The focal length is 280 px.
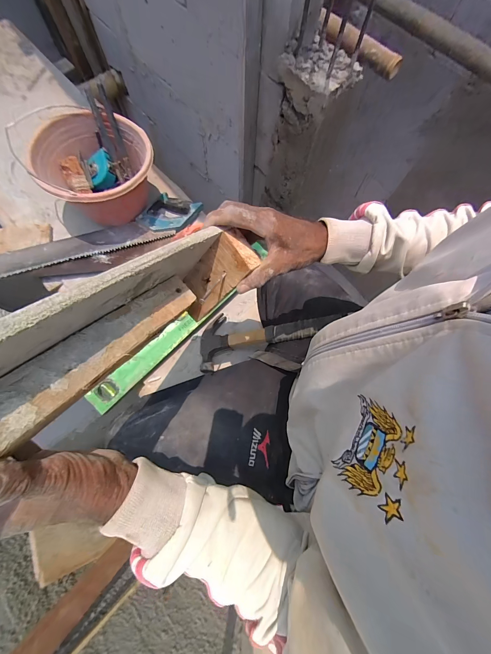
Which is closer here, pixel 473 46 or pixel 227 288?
pixel 227 288

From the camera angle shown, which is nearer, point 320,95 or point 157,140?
point 320,95

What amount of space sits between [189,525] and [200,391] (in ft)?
1.00

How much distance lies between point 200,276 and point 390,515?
30.9 cm

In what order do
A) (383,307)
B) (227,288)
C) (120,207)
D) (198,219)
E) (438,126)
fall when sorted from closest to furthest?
(383,307) < (227,288) < (120,207) < (198,219) < (438,126)

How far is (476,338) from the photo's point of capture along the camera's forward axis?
14.8 cm

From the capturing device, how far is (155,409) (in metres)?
0.53

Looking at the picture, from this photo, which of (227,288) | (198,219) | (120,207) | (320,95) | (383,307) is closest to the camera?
(383,307)

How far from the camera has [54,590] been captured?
90.7 cm

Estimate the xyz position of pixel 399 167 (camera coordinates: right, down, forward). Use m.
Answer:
(0.898, -0.929, 1.614)

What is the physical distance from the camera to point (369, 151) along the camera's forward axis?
164.5 cm

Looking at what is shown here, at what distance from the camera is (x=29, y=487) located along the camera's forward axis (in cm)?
17.5

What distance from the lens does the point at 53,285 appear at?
0.67 meters

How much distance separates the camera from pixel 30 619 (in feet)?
2.64

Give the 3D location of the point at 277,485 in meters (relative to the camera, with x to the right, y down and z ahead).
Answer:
(0.052, 0.254, 0.445)

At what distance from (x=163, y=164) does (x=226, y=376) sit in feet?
3.23

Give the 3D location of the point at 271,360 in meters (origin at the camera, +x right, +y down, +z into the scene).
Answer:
(0.052, 0.067, 0.556)

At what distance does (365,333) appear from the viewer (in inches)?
9.25

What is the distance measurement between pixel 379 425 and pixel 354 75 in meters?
0.53

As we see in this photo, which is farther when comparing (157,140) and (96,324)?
(157,140)

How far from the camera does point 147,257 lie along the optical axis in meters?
0.23

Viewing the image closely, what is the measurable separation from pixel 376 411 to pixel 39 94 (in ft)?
3.94

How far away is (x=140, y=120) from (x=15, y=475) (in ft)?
4.15
